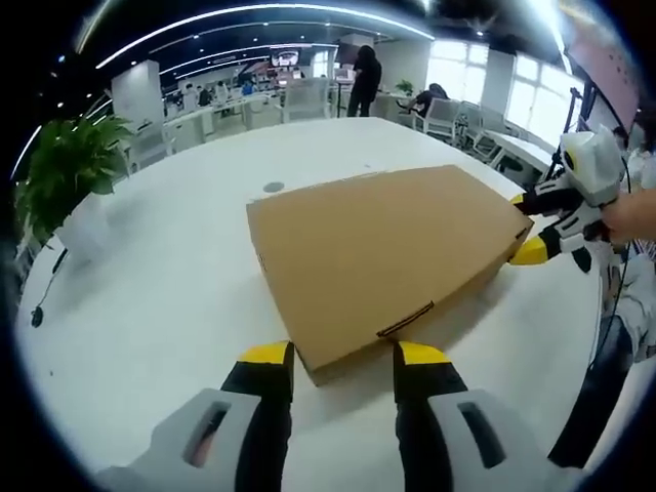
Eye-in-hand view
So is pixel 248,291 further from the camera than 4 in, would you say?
Yes.

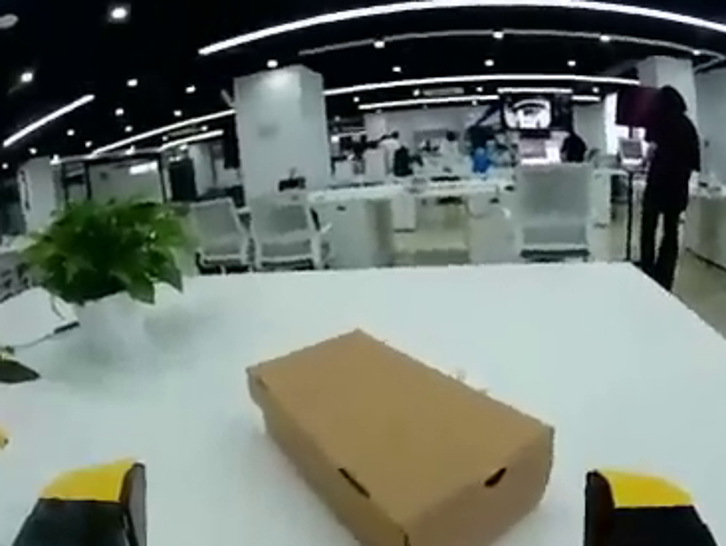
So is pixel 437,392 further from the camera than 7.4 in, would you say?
Yes.

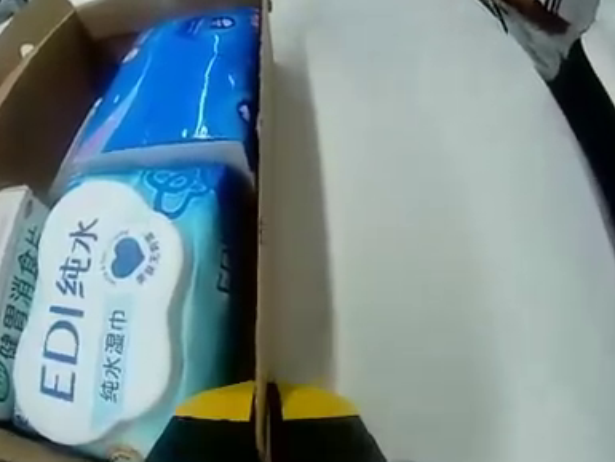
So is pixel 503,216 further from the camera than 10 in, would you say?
No.

